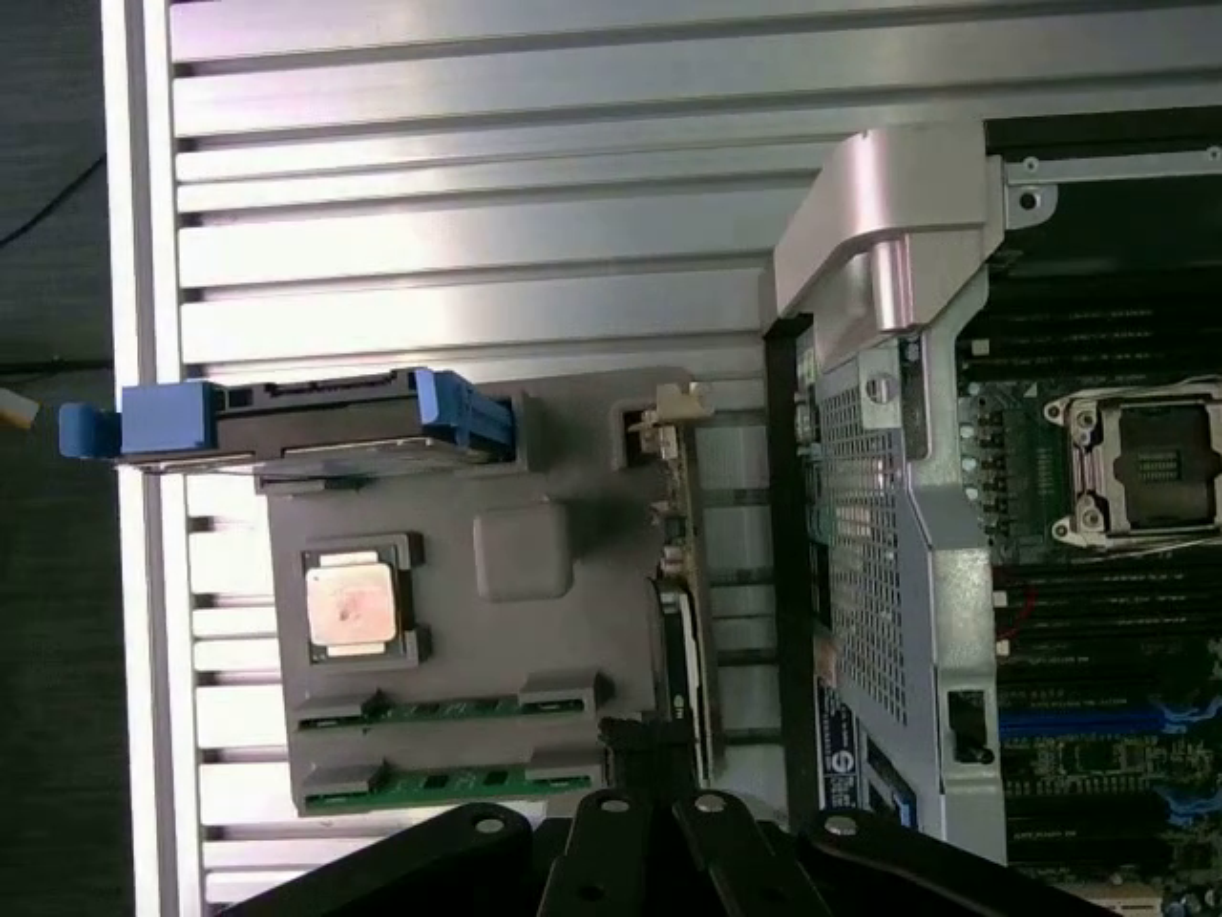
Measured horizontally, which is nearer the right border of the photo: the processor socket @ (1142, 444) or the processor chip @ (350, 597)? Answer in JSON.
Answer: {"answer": "the processor socket"}
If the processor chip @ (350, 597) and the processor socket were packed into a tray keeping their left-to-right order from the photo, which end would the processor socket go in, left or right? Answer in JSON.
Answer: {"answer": "right"}
